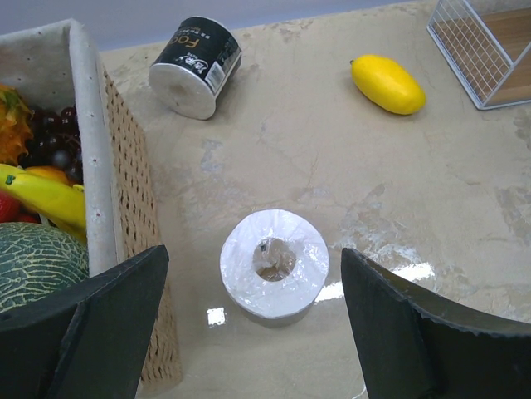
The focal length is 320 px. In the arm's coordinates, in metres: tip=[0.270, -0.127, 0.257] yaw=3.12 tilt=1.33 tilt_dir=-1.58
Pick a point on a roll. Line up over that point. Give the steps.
Roll: at (274, 259)
Where the gripper would land: (266, 308)
Offset right in the image: about 0.006 m
Offset up in the image: about 0.043 m
Image right, in the arm's axes = (cos(yaw), sin(yaw)) = (cos(3.12), sin(3.12)) = (-1.000, 0.022)
Image up, in the arm's axes = (-sin(yaw), cos(yaw)) = (-0.022, -1.000)
Move = offset right * image right + offset up * image up = 0.006 * (-1.000, 0.022) + 0.043 * (-0.022, -1.000) = (-0.007, -0.043) m
New position = tip + move = (0.270, -0.127) + (-0.007, -0.043) = (0.263, -0.170) m
Distance to move = sqrt((-0.007)^2 + (-0.043)^2) = 0.044 m
Lined up before moving (within 0.02 m)? 0.044 >= 0.02, so no
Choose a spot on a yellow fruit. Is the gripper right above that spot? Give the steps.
Yellow fruit: at (380, 78)
Where the gripper would land: (266, 308)
Offset right in the image: about 0.158 m
Offset up in the image: about 0.319 m
Image right, in the arm's axes = (cos(yaw), sin(yaw)) = (cos(3.12), sin(3.12)) = (-1.000, 0.022)
Image up, in the arm's axes = (-sin(yaw), cos(yaw)) = (-0.022, -1.000)
Move = offset right * image right + offset up * image up = 0.158 * (-1.000, 0.022) + 0.319 * (-0.022, -1.000) = (-0.165, -0.316) m
New position = tip + move = (0.270, -0.127) + (-0.165, -0.316) = (0.105, -0.443) m
Distance to move = sqrt((-0.165)^2 + (-0.316)^2) = 0.356 m
Lined up (within 0.02 m)? 0.356 >= 0.02, so no
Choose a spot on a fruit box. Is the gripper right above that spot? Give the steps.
Fruit box: at (52, 64)
Where the gripper would land: (266, 308)
Offset right in the image: about -0.231 m
Offset up in the image: about 0.248 m
Image right, in the arm's axes = (cos(yaw), sin(yaw)) = (cos(3.12), sin(3.12)) = (-1.000, 0.022)
Image up, in the arm's axes = (-sin(yaw), cos(yaw)) = (-0.022, -1.000)
Move = offset right * image right + offset up * image up = -0.231 * (-1.000, 0.022) + 0.248 * (-0.022, -1.000) = (0.226, -0.253) m
New position = tip + move = (0.270, -0.127) + (0.226, -0.253) = (0.496, -0.380) m
Distance to move = sqrt(0.226^2 + (-0.253)^2) = 0.339 m
Lined up (within 0.02 m)? 0.339 >= 0.02, so no
